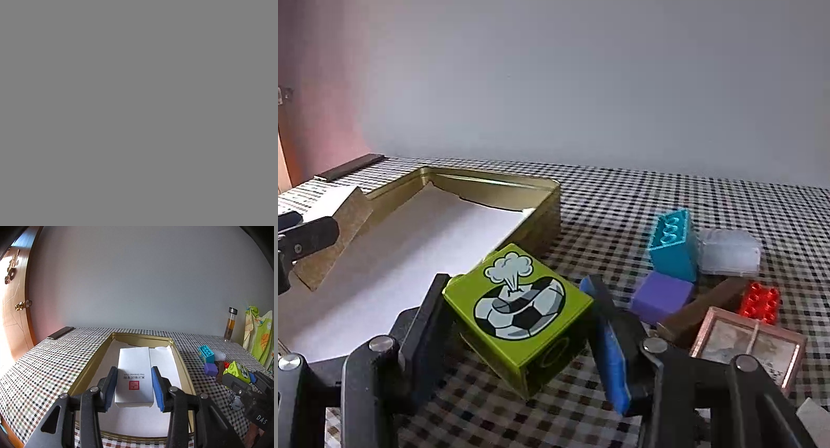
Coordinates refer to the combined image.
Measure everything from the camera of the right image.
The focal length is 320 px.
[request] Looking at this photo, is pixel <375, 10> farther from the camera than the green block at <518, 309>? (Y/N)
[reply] Y
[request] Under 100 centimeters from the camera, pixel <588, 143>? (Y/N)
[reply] Y
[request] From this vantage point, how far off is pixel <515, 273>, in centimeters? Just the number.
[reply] 10.2
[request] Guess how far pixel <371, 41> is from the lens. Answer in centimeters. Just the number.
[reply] 55.8
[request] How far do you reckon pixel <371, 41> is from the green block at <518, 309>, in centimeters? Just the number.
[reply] 75.4
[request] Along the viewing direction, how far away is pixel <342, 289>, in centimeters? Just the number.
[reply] 23.5
